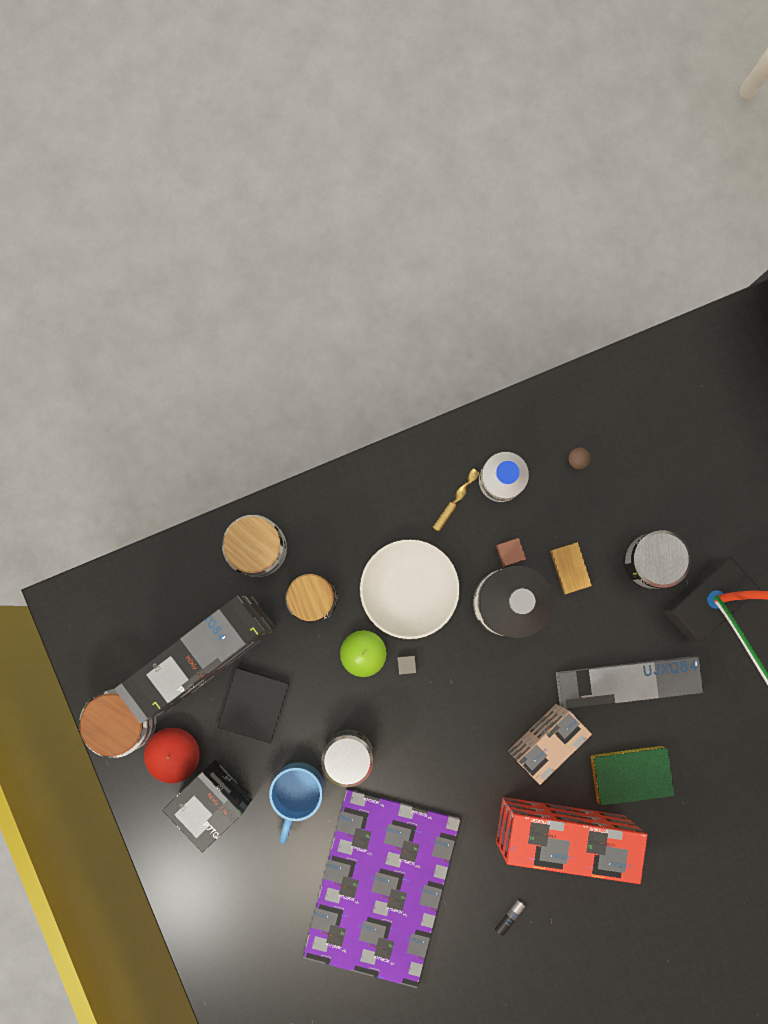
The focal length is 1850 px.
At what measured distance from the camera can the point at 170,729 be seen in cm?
243.2

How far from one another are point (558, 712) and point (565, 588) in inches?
7.08

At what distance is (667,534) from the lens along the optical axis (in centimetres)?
238.2

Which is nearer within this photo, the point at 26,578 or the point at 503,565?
the point at 503,565

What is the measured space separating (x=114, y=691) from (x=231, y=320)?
1038mm

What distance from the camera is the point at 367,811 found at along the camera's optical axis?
8.033ft

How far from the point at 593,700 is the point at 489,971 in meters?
0.388

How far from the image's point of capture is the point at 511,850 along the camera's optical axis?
2.253m

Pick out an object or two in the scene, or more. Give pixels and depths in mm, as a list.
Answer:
- block [570, 568]: 2469 mm
- jar [113, 726]: 2342 mm

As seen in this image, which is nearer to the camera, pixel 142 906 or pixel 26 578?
pixel 142 906

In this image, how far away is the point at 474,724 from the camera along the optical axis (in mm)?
2478

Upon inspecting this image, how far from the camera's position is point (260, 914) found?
2463 millimetres

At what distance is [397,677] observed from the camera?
2.481 meters

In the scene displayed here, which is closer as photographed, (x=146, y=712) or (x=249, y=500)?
(x=146, y=712)

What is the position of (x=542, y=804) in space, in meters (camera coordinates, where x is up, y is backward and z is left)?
(-0.388, -2.450, -0.210)

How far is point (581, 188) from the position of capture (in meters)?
3.246

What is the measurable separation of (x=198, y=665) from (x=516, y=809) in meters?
0.455

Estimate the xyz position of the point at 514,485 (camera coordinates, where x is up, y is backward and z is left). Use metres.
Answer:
(0.034, -2.384, -0.169)
